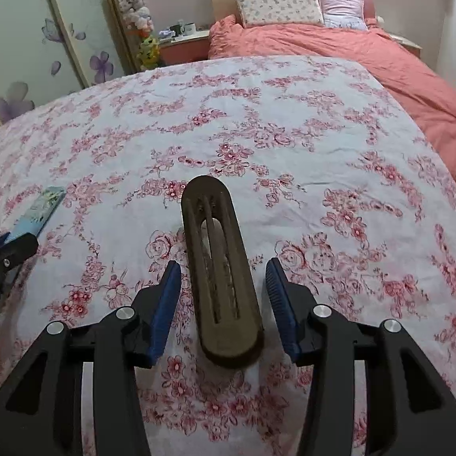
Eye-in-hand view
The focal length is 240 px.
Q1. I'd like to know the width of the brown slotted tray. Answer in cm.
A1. 3.0

